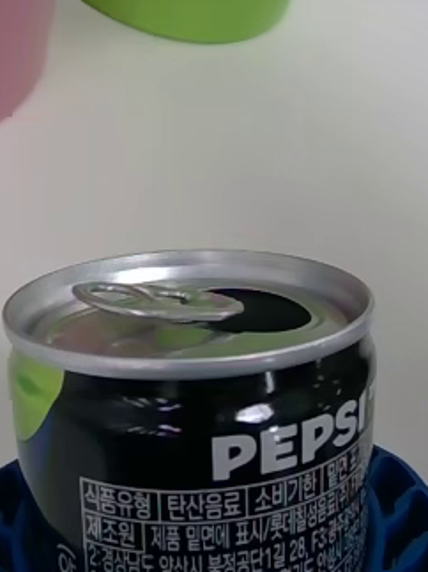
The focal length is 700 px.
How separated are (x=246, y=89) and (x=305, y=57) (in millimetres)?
53

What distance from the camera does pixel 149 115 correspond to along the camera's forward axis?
1.073 feet

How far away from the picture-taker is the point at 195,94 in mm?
344

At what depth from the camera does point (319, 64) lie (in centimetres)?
38.7

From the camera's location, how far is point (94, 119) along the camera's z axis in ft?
1.036

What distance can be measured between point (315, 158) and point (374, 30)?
0.132 meters

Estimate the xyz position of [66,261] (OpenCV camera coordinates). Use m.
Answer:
(-0.058, -0.010, 0.271)

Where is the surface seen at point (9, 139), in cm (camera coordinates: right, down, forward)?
(-8.9, -6.4, 29.6)

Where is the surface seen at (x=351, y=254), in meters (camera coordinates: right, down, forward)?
(0.062, -0.015, 0.316)

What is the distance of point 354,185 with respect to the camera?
13.43 inches

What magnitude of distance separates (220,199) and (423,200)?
0.110m

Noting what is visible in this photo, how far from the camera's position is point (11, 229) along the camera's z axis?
0.894ft

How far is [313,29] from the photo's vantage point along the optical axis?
1.324 feet

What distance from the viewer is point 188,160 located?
1.045 ft

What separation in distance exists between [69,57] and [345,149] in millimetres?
146

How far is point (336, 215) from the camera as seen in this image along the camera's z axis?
327mm

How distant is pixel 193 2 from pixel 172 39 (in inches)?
1.07

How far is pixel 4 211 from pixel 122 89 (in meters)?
0.095
